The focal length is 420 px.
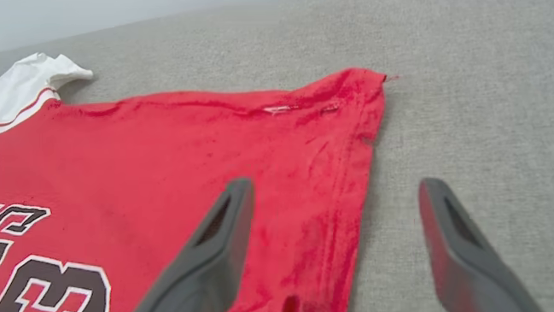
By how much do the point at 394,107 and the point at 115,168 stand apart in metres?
0.20

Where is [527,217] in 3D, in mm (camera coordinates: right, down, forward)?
(122, 30, 189)

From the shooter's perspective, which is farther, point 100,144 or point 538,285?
point 100,144

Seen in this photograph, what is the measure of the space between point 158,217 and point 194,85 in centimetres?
13.2

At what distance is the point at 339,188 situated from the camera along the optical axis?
8.71 inches

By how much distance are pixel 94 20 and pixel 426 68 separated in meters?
0.63

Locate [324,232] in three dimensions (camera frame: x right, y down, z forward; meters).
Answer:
(0.024, 0.039, 0.210)

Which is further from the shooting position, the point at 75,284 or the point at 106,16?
the point at 106,16

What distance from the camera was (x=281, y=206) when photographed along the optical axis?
0.23m

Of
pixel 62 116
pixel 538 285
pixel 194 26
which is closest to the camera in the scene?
pixel 538 285

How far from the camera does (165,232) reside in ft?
0.83

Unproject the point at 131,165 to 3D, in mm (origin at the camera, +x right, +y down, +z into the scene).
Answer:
(-100, 6, 302)

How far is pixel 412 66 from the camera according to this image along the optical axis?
0.29 meters

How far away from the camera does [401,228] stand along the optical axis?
20.6 centimetres

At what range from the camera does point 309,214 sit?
0.22 metres

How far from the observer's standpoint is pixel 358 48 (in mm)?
322

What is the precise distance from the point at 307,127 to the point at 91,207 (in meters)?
0.15

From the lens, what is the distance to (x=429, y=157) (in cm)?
22.8

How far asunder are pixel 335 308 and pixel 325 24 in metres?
0.26

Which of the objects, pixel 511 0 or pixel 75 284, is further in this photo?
pixel 511 0

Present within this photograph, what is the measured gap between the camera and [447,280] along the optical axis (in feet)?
0.26

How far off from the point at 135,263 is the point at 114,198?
5.7cm

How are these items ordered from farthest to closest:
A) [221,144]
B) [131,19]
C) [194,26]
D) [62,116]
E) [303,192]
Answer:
[131,19]
[194,26]
[62,116]
[221,144]
[303,192]
